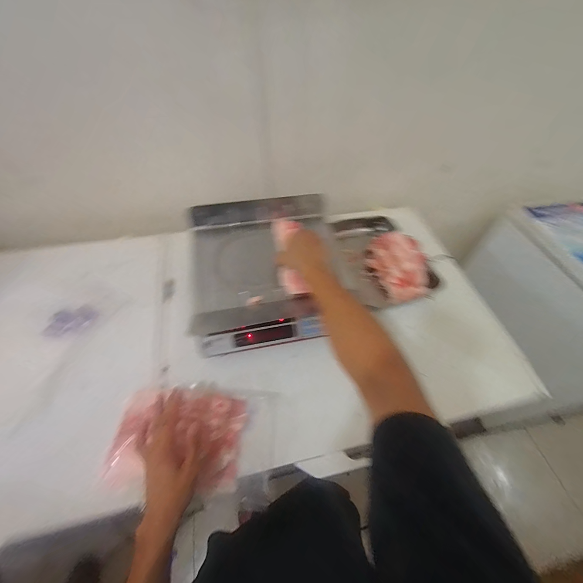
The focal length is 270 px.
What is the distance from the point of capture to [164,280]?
27.06 inches

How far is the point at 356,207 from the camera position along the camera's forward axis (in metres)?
0.905

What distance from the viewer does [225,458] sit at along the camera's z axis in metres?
0.476

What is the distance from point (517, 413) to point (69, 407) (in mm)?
1653

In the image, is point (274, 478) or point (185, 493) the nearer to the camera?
point (185, 493)

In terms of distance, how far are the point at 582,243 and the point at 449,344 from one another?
2.361 ft

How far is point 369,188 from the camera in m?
0.876

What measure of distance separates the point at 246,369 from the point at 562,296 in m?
1.064

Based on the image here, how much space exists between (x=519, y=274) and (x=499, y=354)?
0.561 m

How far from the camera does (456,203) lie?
0.960 metres

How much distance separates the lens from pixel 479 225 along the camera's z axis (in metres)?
1.029

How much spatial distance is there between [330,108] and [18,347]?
916mm

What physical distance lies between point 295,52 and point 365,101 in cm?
22.9

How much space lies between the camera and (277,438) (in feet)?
1.673

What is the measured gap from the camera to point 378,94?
711 mm

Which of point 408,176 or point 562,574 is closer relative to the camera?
point 408,176

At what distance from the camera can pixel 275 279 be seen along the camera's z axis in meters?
0.589

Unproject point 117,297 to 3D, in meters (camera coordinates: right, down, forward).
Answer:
(-0.421, 0.014, 0.647)

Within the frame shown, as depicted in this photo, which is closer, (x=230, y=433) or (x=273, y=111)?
(x=230, y=433)

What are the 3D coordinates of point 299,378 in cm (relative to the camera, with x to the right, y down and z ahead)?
(1.6, 18.5, 56.8)

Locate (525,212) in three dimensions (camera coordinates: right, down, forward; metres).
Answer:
(0.824, -0.278, 0.941)

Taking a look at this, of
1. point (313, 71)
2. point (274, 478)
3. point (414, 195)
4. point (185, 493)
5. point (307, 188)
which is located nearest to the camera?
point (185, 493)

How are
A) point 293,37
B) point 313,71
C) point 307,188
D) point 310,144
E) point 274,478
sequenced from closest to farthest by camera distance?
point 274,478 → point 293,37 → point 313,71 → point 310,144 → point 307,188
